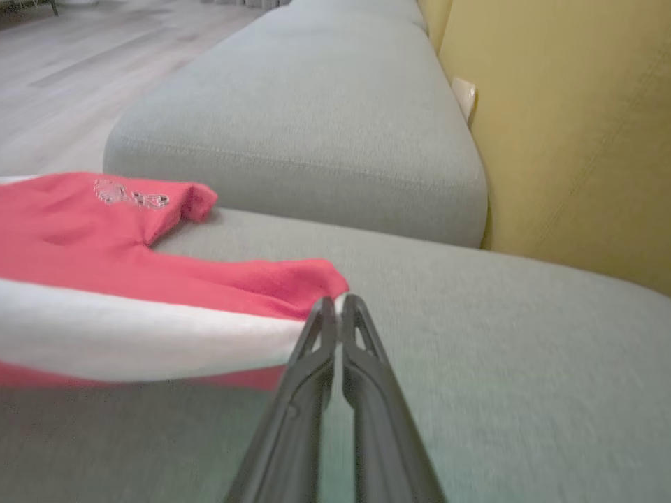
Input: what is distance of the point at (524, 226) to the camera
Output: 44.9 centimetres.
Input: what is distance of the point at (515, 152) to the camera
Output: 48.8 centimetres.
Input: what is distance of the point at (509, 82) to the camera
Output: 55.5 centimetres.
Input: what is distance of the point at (302, 112) to the camera
Output: 50.5 centimetres.
Input: what is distance of the point at (487, 126) to the camera
Output: 61.1 centimetres.
